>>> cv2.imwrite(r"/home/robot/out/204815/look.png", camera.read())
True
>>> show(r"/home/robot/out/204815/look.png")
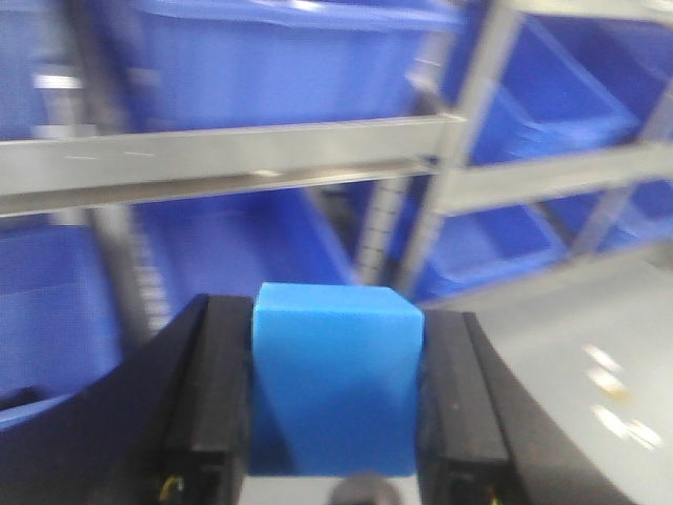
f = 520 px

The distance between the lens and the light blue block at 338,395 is 107 millimeters.
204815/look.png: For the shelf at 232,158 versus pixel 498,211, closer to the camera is the shelf at 232,158.
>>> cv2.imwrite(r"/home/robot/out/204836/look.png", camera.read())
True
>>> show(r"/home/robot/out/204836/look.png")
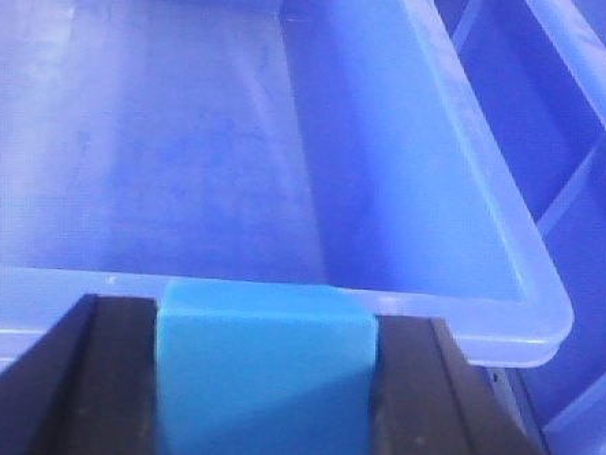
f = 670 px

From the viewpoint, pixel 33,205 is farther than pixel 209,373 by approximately 313 millimeters.
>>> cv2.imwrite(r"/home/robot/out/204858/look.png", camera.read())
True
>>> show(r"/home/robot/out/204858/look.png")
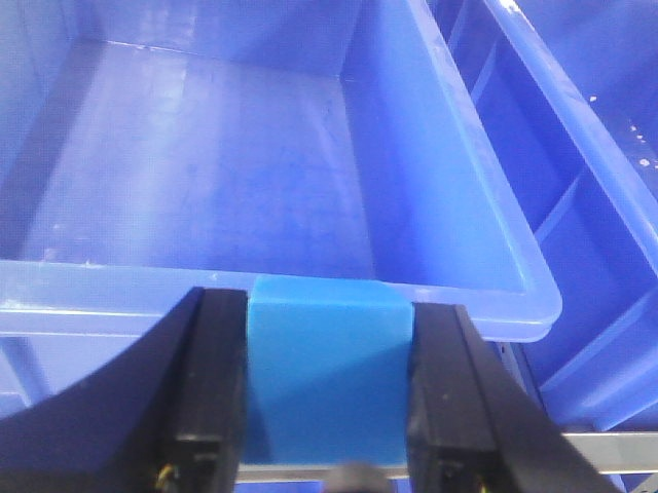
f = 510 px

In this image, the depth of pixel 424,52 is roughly 383 millimeters.
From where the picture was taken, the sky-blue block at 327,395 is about 105 millimeters away.
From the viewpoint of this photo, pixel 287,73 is 622 millimeters away.
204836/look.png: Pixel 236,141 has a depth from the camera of 502 millimeters.
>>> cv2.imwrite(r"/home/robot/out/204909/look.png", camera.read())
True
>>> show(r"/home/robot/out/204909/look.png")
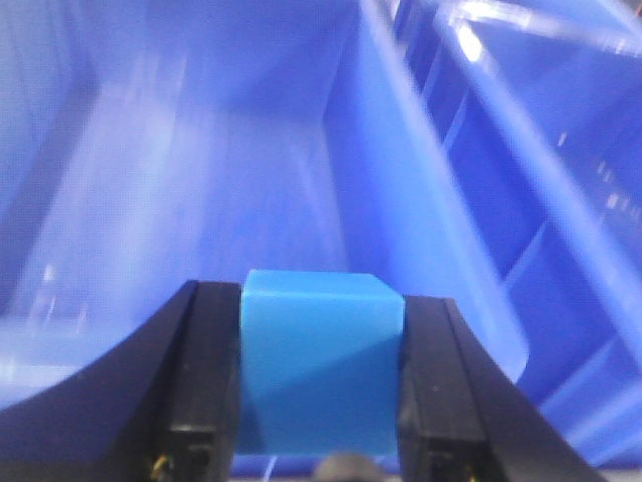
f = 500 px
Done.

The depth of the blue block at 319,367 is 102 millimeters.
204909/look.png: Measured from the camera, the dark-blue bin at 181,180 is 516 millimeters away.
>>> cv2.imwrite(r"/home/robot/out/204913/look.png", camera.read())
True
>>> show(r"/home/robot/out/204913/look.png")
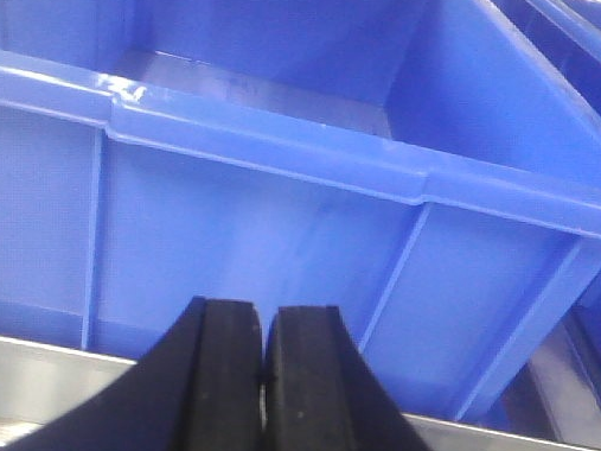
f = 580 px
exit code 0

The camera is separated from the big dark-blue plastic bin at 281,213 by 257 millimeters.
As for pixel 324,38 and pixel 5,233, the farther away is pixel 324,38.
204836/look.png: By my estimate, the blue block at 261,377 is 101 millimeters from the camera.
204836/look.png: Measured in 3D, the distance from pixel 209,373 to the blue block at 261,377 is 8 millimeters.
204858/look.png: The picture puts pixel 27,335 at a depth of 185 millimeters.
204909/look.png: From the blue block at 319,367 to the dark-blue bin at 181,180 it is 447 millimeters.
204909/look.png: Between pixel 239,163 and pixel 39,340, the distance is 386 millimeters.
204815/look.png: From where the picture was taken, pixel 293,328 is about 103 millimeters away.
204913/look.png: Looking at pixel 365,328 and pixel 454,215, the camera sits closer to pixel 454,215.
